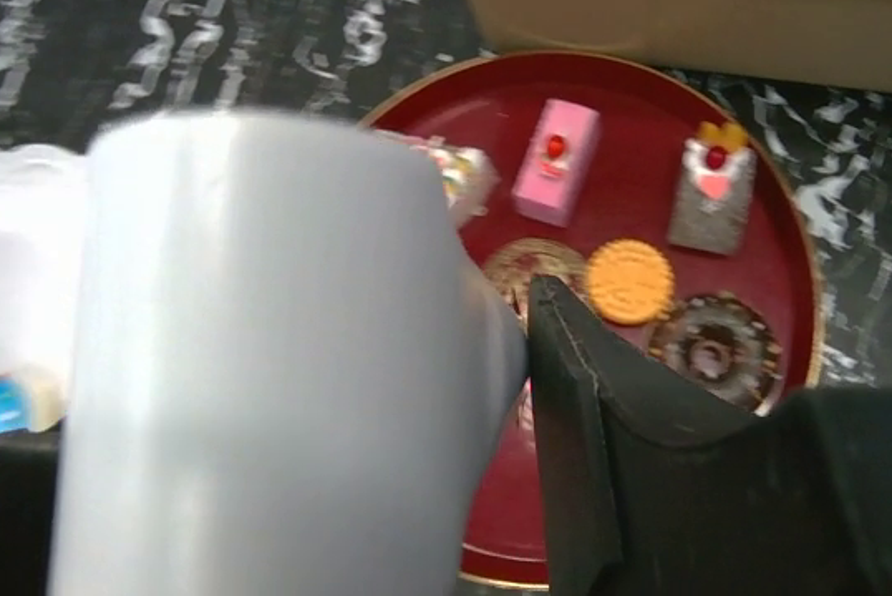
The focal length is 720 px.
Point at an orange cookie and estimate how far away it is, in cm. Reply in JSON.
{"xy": [627, 268], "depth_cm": 40.4}
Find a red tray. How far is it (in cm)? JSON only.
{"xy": [476, 105], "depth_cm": 46.9}
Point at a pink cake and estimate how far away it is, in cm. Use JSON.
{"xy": [549, 181], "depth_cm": 40.7}
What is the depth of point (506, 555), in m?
0.37
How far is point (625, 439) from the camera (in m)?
0.06
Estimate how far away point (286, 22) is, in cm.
52.9
